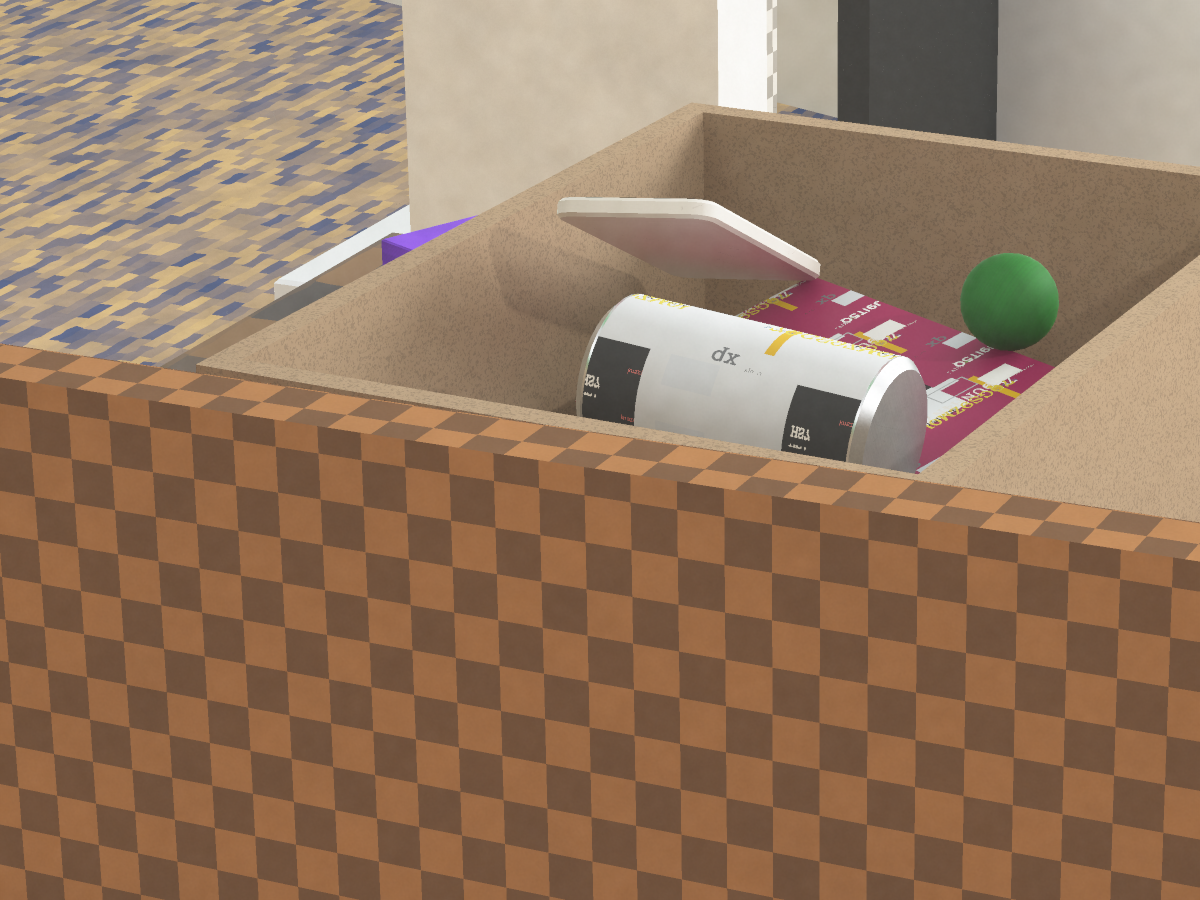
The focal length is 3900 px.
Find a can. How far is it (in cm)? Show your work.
Pixel: (752, 385)
Endpoints: (585, 351), (927, 409)
Span in the image = √((927 − 585)² + (409 − 351)²) = 347 px
Actual span ≈ 13.2 cm
Distance = focal length × actual span ÷ span in the image = 3900 × 13.2 ÷ 347 = 148.4 cm
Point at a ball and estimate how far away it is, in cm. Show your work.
Pixel: (1009, 301)
Endpoints: (960, 302), (1058, 302)
Span in the image = 1058 − 960 = 98 px
Actual span ≈ 3.9 cm
Distance = focal length × actual span ÷ span in the image = 3900 × 3.9 ÷ 98 = 155.2 cm
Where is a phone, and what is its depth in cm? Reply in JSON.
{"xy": [689, 238], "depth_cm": 160.6}
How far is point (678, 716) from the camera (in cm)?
83.2
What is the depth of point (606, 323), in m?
1.498
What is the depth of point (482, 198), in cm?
300.0
